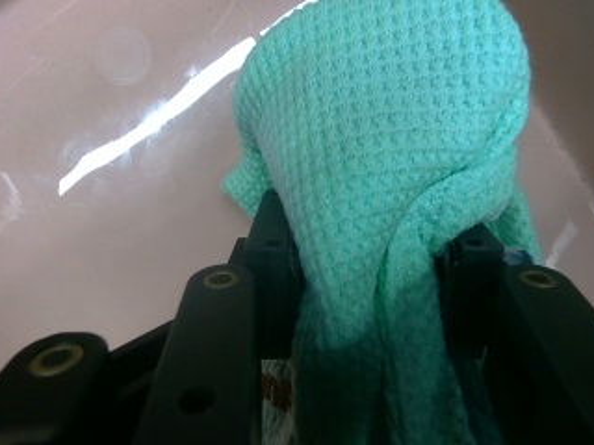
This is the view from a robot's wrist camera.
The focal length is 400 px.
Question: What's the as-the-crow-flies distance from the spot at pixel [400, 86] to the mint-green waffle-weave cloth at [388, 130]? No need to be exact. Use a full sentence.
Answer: The real-world distance between the spot at pixel [400, 86] and the mint-green waffle-weave cloth at [388, 130] is approximately 1 centimetre.

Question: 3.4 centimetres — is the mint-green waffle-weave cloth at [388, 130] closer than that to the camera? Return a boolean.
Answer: false

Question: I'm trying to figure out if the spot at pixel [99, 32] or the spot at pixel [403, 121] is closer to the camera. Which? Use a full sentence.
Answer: Between the spot at pixel [403, 121] and the spot at pixel [99, 32], the nearer to the camera turns out to be the spot at pixel [403, 121].

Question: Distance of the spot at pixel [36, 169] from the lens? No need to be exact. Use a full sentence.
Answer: The distance from the camera to the spot at pixel [36, 169] comes out to 12 centimetres.

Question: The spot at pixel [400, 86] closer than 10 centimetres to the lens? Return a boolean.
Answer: true

